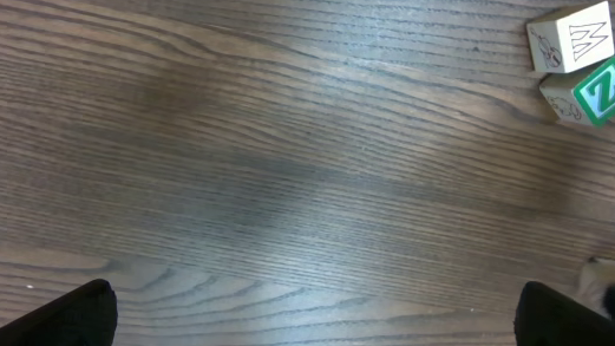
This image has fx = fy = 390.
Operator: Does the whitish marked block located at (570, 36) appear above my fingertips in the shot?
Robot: Yes.
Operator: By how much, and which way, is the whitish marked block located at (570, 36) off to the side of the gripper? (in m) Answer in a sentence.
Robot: The lateral move that lines the hand up with the whitish marked block located at (570, 36) is 0.142 m right.
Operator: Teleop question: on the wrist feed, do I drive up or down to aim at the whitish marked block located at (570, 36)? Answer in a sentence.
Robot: In this camera frame, the fingers aim at the whitish marked block located at (570, 36) once they move up.
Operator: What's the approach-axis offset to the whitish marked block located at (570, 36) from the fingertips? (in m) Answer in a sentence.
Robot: In the gripper's forward direction, the gap from the tips to the whitish marked block located at (570, 36) measures 0.146 m.
